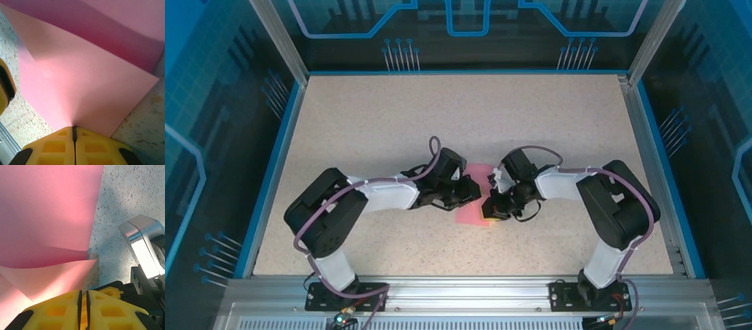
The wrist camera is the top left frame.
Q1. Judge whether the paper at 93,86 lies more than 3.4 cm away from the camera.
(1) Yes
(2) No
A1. 1

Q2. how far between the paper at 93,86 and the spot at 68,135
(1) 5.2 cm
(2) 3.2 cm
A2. 2

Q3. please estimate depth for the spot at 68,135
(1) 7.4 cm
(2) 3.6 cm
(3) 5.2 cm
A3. 1

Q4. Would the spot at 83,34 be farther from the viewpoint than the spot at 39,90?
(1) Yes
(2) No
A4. 2

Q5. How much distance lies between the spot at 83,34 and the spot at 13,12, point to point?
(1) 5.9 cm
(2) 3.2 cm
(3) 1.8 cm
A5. 1

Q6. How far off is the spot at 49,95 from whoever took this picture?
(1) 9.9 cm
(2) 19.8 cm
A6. 1

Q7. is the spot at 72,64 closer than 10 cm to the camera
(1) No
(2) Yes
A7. 2

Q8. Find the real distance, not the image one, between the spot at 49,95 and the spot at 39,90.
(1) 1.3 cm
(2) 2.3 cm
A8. 1

